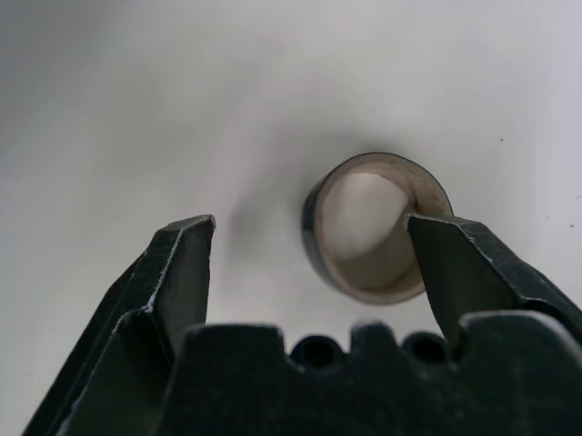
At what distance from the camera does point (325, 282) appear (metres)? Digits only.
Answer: 0.116
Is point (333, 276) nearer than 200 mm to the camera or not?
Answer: Yes
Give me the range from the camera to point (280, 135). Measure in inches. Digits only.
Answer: 4.8
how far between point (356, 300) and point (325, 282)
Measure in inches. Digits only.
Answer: 0.4
